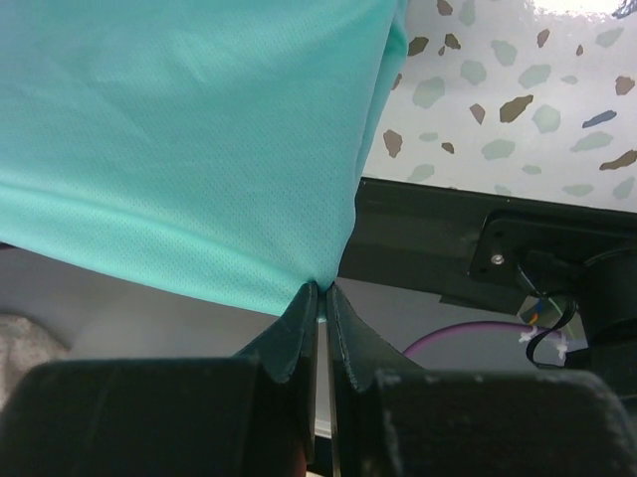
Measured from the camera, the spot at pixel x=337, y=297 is 125mm away.
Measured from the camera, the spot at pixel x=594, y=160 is 237mm away.
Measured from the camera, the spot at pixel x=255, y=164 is 146mm away.
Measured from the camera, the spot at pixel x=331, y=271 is 141mm away.
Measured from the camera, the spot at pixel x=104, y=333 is 530mm away.
